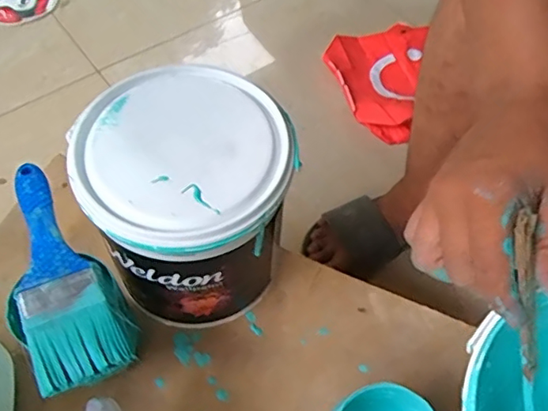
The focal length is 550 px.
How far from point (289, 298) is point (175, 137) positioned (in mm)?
215

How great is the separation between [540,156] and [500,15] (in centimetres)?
9.3

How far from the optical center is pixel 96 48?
1.113 m

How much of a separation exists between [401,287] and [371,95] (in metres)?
0.367

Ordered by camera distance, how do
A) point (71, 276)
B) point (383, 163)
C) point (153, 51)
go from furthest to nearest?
point (153, 51), point (383, 163), point (71, 276)

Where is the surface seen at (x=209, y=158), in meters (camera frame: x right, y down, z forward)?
(-0.051, -0.038, 0.438)

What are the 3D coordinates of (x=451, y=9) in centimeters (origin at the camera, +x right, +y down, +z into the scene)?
(18.1, -20.0, 55.8)

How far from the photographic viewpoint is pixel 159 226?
39.9cm

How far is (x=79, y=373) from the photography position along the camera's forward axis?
0.395m

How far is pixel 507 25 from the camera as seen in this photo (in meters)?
0.320

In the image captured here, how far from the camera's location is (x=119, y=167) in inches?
16.61

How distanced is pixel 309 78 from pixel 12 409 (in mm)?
752

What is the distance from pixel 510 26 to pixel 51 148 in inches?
30.73

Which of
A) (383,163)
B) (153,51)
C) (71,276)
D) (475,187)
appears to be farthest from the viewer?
(153,51)

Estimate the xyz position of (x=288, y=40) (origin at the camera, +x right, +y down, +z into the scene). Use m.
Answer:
(0.028, -0.322, 1.071)

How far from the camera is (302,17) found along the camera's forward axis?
1100 millimetres

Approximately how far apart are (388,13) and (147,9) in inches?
20.48

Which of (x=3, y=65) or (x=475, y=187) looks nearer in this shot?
(x=475, y=187)

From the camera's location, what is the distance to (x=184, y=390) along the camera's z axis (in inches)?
20.39

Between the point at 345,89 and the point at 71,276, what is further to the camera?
the point at 345,89

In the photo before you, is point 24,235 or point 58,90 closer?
point 24,235

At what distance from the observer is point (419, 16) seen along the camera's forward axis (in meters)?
1.186

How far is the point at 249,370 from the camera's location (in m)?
0.529
